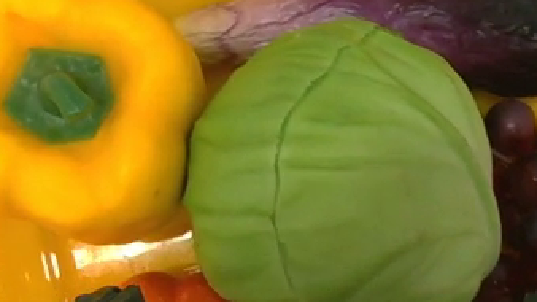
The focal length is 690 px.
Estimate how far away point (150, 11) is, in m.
0.186
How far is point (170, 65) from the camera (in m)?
0.184
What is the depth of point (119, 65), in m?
0.182
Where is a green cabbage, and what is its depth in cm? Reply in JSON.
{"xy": [340, 202], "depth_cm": 16.7}
